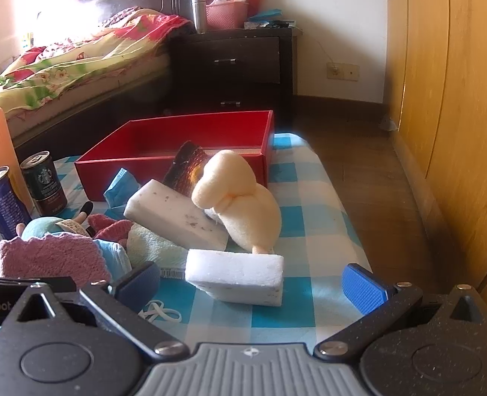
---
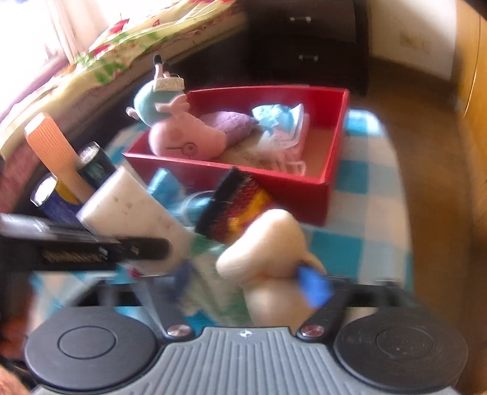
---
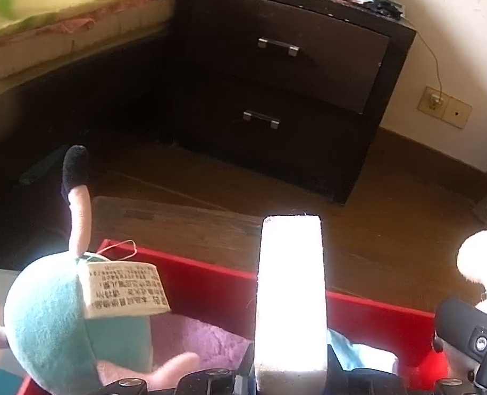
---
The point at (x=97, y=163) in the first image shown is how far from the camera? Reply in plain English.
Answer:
Around 35.4 cm.
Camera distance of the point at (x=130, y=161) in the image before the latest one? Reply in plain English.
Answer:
Around 29.4 cm.
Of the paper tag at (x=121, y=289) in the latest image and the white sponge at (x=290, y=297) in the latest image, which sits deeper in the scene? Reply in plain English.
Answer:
The farther one is the paper tag.
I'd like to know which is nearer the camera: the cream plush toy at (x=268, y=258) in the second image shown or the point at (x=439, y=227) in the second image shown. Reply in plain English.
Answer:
Going with the cream plush toy at (x=268, y=258) in the second image shown.
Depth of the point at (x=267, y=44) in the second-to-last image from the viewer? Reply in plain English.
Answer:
Its depth is about 84.6 cm.
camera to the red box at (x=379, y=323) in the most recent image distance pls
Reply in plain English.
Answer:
Roughly 27.6 cm.
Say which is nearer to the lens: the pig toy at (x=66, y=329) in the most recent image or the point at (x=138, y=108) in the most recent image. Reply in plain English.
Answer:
The pig toy at (x=66, y=329) in the most recent image is nearer.
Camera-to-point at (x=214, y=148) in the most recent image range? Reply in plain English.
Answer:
About 104.4 cm from the camera.
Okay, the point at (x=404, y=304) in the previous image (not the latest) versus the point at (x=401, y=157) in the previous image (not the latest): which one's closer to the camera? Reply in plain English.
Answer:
It looks like the point at (x=404, y=304) in the previous image (not the latest) is nearer.
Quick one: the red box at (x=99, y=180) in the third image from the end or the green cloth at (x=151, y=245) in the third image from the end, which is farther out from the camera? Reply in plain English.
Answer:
The more distant is the red box.
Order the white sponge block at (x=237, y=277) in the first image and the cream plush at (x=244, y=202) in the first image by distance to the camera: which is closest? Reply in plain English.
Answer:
The white sponge block is in front.
